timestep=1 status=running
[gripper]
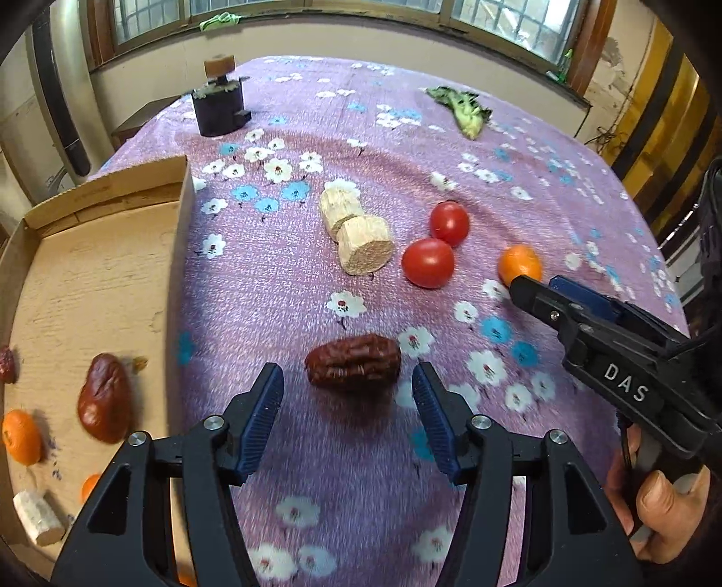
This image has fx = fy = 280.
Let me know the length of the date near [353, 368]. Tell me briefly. Probably 0.043 m.
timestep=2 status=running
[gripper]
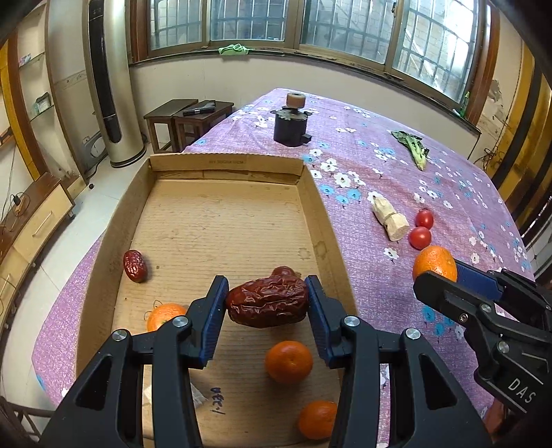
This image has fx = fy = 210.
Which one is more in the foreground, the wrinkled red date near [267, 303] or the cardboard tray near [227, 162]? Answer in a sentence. That would be the wrinkled red date.
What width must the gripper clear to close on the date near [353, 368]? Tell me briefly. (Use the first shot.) 0.026 m, roughly.
